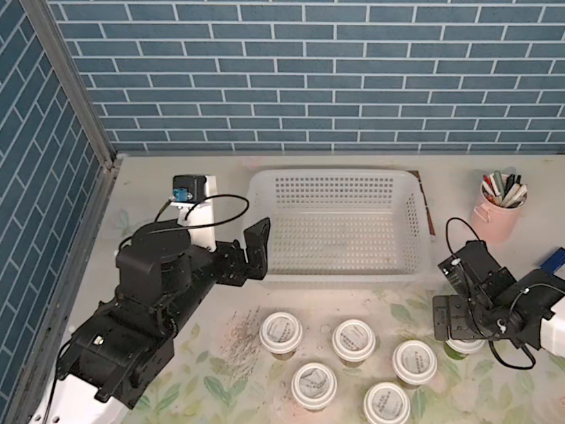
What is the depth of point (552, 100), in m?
1.154
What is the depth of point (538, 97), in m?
1.149
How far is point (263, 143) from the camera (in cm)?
125.3
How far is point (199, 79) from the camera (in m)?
1.100
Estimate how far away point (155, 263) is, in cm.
48.0
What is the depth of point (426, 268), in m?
0.913
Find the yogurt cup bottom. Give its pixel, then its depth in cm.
(386, 406), 79.3 cm
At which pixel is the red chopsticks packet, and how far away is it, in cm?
(425, 197), 113.7 cm
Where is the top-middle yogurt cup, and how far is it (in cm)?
(353, 341), 86.3 cm
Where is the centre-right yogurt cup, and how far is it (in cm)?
(414, 363), 84.2 cm
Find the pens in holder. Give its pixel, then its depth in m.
(506, 191), 1.034 m
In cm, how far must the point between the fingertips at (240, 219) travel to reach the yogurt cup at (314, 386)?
31.1
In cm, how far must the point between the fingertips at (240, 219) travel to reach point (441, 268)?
28.4
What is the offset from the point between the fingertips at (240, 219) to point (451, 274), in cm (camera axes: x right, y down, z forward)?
28.6, 7.2, -3.3
